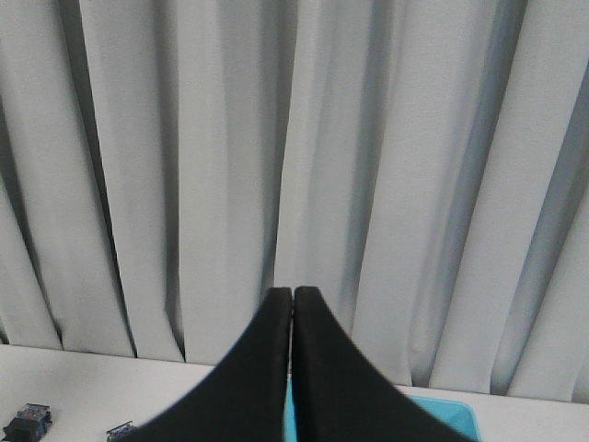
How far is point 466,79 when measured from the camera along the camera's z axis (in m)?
0.47

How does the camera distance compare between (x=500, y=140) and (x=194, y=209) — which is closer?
(x=500, y=140)

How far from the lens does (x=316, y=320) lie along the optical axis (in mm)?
94

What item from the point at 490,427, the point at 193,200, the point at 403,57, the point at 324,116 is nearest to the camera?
the point at 403,57

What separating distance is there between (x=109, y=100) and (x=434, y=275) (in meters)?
0.46

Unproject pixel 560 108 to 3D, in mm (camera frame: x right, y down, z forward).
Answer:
(269, -102, 458)

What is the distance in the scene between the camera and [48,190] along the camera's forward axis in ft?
1.90

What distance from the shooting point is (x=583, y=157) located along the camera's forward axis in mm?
517

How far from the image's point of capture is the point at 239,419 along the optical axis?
0.06 m

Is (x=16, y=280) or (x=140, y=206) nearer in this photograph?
(x=140, y=206)

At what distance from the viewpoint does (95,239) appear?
0.61m

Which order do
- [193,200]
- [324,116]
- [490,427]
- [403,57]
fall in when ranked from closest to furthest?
[403,57] → [324,116] → [193,200] → [490,427]

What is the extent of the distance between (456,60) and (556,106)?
0.362 ft

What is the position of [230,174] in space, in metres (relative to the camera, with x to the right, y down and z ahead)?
(-0.072, -0.042, 0.535)

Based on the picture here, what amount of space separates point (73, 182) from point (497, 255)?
529mm

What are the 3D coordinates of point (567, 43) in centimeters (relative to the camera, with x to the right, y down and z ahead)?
(26.0, -15.7, 43.1)

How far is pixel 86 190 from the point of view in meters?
0.58

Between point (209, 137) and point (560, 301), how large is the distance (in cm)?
47.7

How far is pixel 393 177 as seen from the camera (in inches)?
20.38

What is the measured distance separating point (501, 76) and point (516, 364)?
1.348 ft

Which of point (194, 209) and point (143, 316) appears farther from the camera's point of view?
point (143, 316)

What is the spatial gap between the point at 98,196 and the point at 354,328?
38.8cm

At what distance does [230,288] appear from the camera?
610 millimetres
